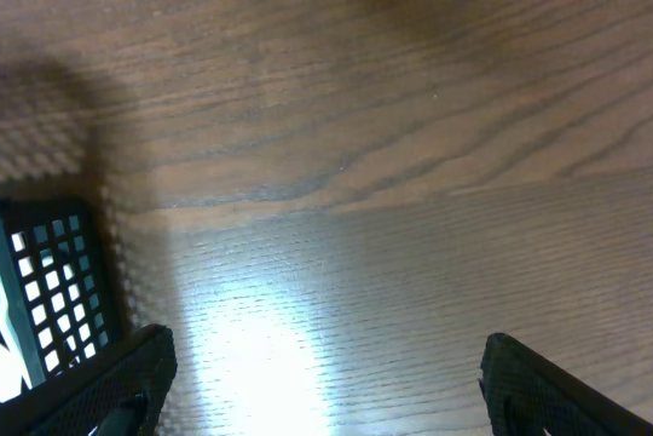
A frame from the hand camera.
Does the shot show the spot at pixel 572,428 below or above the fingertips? below
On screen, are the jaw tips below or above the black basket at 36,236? below
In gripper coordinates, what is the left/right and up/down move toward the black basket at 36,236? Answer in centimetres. 14.8 left, then 2.1 down
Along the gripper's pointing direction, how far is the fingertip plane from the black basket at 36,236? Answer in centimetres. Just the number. 10.3
